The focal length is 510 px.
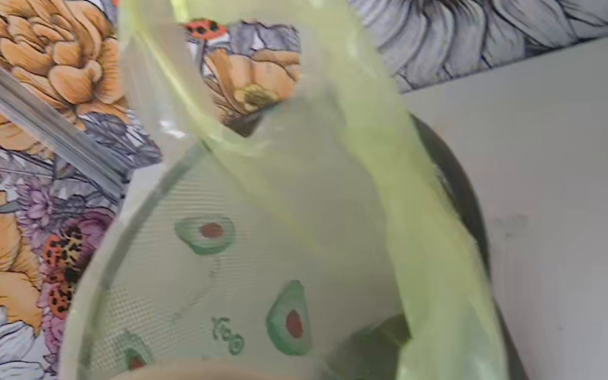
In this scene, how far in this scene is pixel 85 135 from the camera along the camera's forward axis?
2.740 ft

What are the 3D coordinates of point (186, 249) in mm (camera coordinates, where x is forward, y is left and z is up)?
(346, 82, -39)

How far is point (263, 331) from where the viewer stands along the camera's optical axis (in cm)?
40.7

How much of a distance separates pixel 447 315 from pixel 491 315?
1.4cm

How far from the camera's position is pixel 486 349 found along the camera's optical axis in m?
0.172

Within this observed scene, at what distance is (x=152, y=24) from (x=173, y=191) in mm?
95

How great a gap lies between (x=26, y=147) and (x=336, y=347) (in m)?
0.605

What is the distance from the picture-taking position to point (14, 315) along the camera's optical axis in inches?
27.37

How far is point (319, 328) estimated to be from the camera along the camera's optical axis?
1.435ft

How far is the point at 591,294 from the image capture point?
0.440 meters

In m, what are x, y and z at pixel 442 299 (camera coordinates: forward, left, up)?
(0.189, -0.046, -0.037)

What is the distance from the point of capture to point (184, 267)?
0.348 meters

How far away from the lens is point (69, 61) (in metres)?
0.696

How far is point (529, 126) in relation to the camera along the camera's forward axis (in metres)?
0.538

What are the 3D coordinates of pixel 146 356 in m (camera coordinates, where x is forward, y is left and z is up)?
(0.325, 0.107, -0.106)

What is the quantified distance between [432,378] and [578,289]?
0.309 m

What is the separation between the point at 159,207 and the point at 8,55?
0.533m
